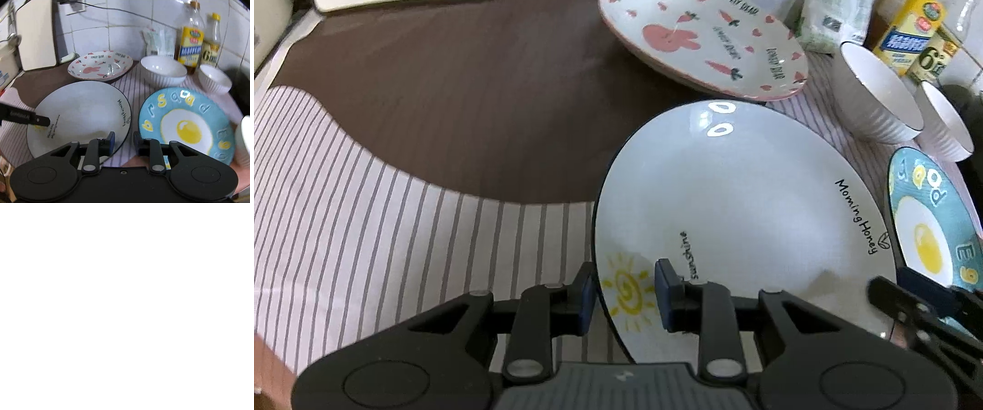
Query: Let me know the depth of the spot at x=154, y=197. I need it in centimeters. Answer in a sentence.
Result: The estimated depth of the spot at x=154, y=197 from the camera is 3.8 centimeters.
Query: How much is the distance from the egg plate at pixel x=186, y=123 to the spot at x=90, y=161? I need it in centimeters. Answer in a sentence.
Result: The distance of the egg plate at pixel x=186, y=123 from the spot at x=90, y=161 is about 20.4 centimeters.
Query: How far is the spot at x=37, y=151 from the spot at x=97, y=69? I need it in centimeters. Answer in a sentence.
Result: Measured point to point, the spot at x=37, y=151 and the spot at x=97, y=69 are 29.1 centimeters apart.
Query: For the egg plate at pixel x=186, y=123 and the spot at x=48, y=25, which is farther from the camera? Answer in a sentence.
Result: Of the egg plate at pixel x=186, y=123 and the spot at x=48, y=25, the more distant from the viewpoint is the spot at x=48, y=25.
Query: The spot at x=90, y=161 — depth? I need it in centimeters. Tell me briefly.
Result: The spot at x=90, y=161 is at a depth of 6.3 centimeters.
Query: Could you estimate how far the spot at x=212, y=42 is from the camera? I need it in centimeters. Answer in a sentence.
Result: In camera coordinates, the spot at x=212, y=42 has a depth of 25.2 centimeters.
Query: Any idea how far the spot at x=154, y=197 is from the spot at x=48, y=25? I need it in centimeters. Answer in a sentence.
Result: A string stretched from the spot at x=154, y=197 to the spot at x=48, y=25 would measure 53.1 centimeters.
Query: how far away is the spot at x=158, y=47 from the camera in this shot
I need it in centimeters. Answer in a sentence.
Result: The camera sees the spot at x=158, y=47 at a depth of 33.3 centimeters.
